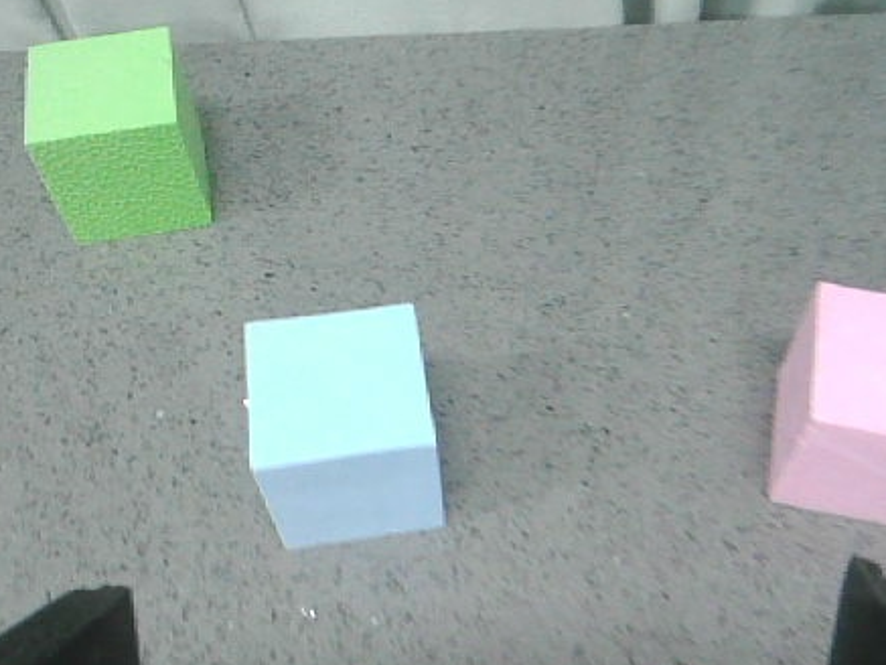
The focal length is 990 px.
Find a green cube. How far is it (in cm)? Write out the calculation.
Pixel: (112, 128)
Edges: (99, 38), (128, 236)
Apparent span = sqrt((128 - 99)**2 + (236 - 38)**2) = 200 px
Physical span ~ 8.3 cm
Depth = focal length * physical span / apparent span = 990 * 8.3 / 200 = 41.1 cm
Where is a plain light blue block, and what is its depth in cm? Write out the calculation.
Pixel: (339, 402)
Edges: (326, 314), (353, 538)
Apparent span = sqrt((353 - 326)**2 + (538 - 314)**2) = 226 px
Physical span ~ 8.2 cm
Depth = focal length * physical span / apparent span = 990 * 8.2 / 226 = 35.9 cm
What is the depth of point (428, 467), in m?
0.331
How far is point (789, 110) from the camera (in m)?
0.488
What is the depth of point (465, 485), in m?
0.381
